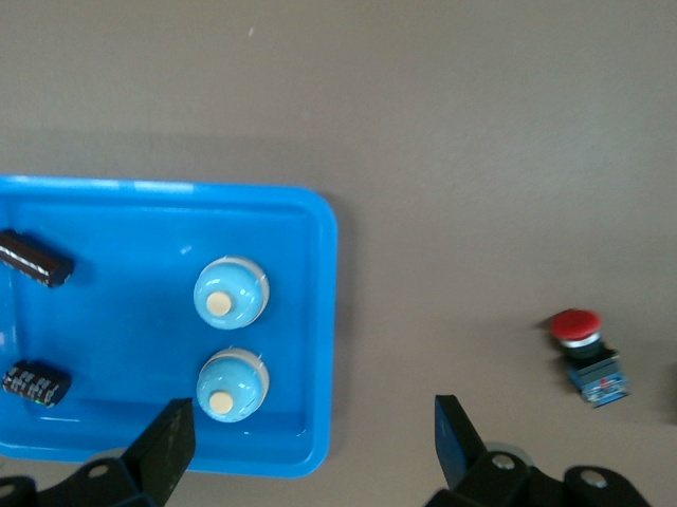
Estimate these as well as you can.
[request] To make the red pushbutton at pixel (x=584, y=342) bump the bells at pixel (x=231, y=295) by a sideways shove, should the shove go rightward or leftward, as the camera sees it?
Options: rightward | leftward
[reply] leftward
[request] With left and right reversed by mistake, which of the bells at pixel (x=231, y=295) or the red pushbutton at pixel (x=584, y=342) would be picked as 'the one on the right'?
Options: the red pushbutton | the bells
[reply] the bells
